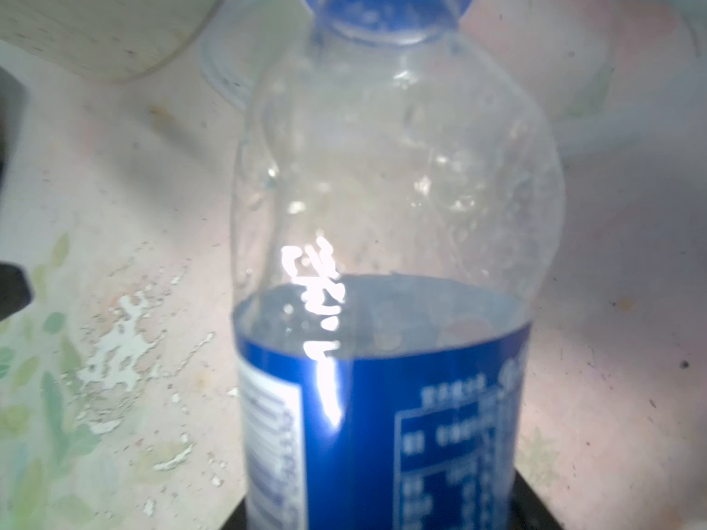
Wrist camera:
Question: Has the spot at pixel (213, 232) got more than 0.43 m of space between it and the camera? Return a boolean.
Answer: False

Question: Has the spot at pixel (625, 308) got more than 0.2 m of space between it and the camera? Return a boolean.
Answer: False

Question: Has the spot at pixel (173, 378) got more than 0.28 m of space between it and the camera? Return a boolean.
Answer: False

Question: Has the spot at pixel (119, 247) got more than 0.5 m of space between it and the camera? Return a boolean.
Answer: False

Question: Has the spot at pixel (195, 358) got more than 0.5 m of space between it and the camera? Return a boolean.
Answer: False

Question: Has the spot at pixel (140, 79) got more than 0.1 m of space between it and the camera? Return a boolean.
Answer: True

